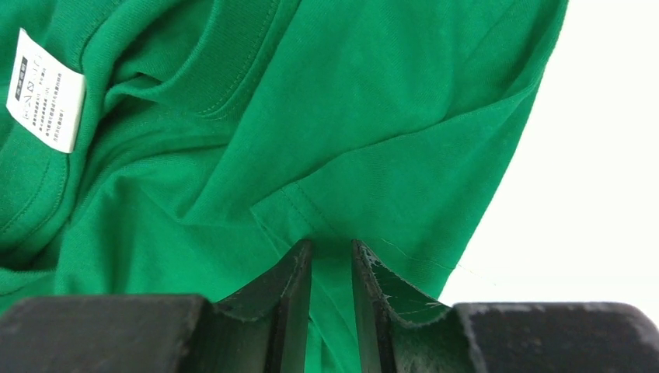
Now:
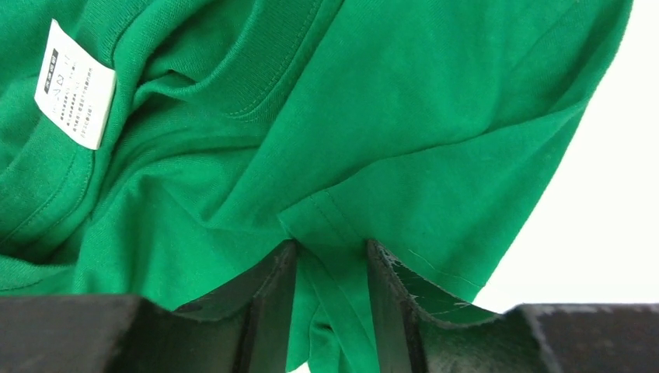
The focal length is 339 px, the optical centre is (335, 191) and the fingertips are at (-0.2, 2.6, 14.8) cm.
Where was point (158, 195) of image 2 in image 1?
[136, 197]
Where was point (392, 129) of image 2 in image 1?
[355, 121]
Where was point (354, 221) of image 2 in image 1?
[324, 211]
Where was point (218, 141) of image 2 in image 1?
[192, 141]
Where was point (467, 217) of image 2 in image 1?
[433, 202]
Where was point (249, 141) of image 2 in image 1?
[221, 139]
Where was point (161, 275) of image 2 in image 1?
[142, 276]
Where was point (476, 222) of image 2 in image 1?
[442, 207]
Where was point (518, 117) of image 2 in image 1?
[473, 105]
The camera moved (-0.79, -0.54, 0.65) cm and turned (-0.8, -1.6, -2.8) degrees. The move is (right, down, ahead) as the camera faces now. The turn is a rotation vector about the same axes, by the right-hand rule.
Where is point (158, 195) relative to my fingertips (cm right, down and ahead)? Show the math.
Match in image 1: (136, 197)
Lens distortion: small
Without the rotation = (136, 197) rotated by (0.8, 1.6, 2.8) degrees = (149, 183)
Disparity in y = 183 − 195 = -12 px
Pixels from centre = 183 − 191 = -8 px
Depth = (focal length × move down − pixels from centre × move ahead) ÷ disparity = (339 × (-0.54) − (-8) × 0.65) ÷ (-12) = (-183.06 − (-5.2)) ÷ (-12) = -177.86 ÷ (-12) = 14.8 cm
Right of the camera = (x − centre x) × depth ÷ focal length = (158 − 335) × 14.8 ÷ 339 = -7.7 cm
Down from the camera = (y − centre y) × depth ÷ focal length = (195 − 191) × 14.8 ÷ 339 = 0.2 cm
Offset = (right, down, depth) − fingertips = (-7.7, 0.2, 14.8) − (-0.2, 2.6, 14.8) = (-7.5, -2.4, 0.0) cm
If I closed now, would that point be between the fingertips? no
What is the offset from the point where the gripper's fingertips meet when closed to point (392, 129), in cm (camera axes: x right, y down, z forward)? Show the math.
Match in image 1: (355, 121)
Lens distortion: small
Without the rotation = (355, 121) rotated by (0.8, 1.6, 2.8) degrees = (368, 117)
Disparity in x = 368 − 392 = -24 px
Pixels from centre = 368 − 335 = 33 px
Depth = (focal length × move right − pixels from centre × move ahead) ÷ disparity = (339 × (-0.79) − 33 × 0.65) ÷ (-24) = (-267.81 − 21.45) ÷ (-24) = -289.26 ÷ (-24) = 12.1 cm
Right of the camera = (x − centre x) × depth ÷ focal length = (392 − 335) × 12.1 ÷ 339 = 2.0 cm
Down from the camera = (y − centre y) × depth ÷ focal length = (129 − 191) × 12.1 ÷ 339 = -2.2 cm
Offset = (right, down, depth) − fingertips = (2.0, -2.2, 12.1) − (-0.2, 2.6, 14.8) = (2.2, -4.8, -2.7) cm
If I closed now, would that point be between the fingertips? no
